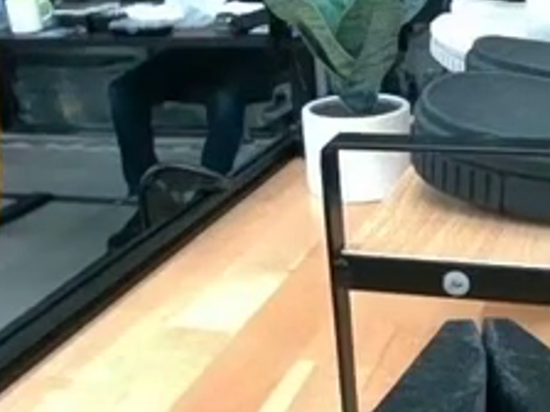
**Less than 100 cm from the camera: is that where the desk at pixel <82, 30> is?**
no

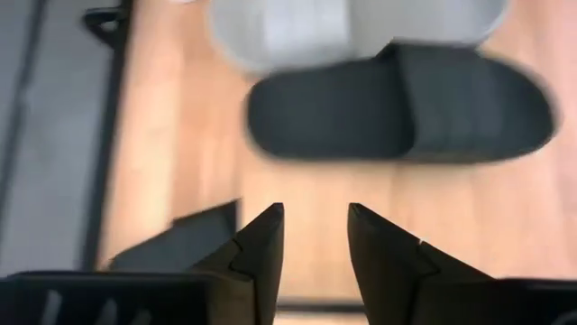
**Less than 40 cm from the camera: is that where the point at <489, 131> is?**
yes

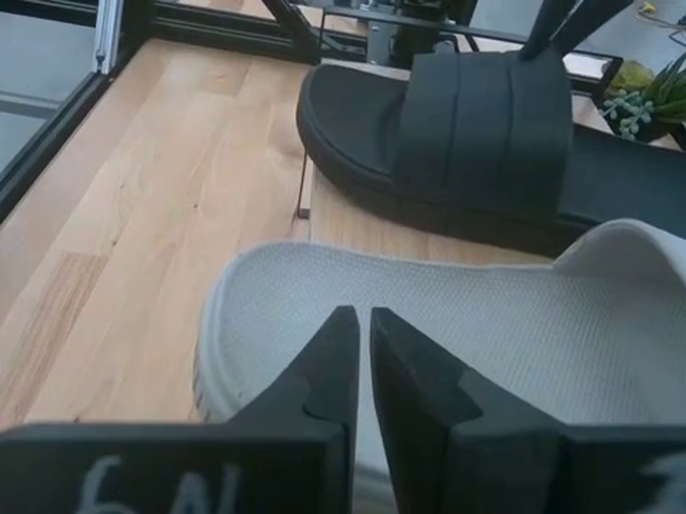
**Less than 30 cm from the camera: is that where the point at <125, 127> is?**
no

